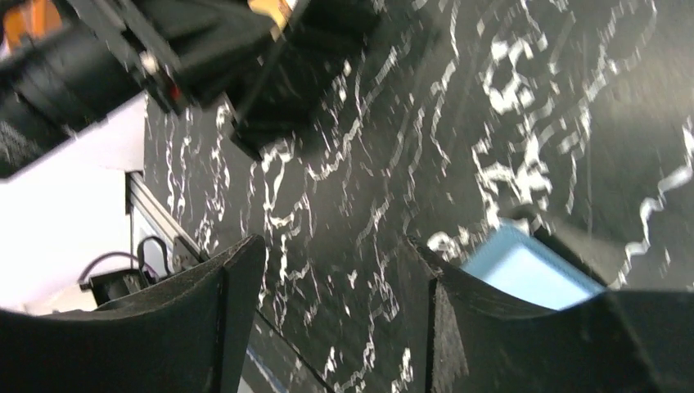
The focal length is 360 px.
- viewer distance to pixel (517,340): 4.8 centimetres
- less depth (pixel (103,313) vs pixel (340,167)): Pixel (103,313)
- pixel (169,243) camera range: 61.5 centimetres
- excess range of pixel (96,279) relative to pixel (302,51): 17.5 centimetres
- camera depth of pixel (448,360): 7.3 centimetres
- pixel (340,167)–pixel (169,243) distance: 43.8 centimetres
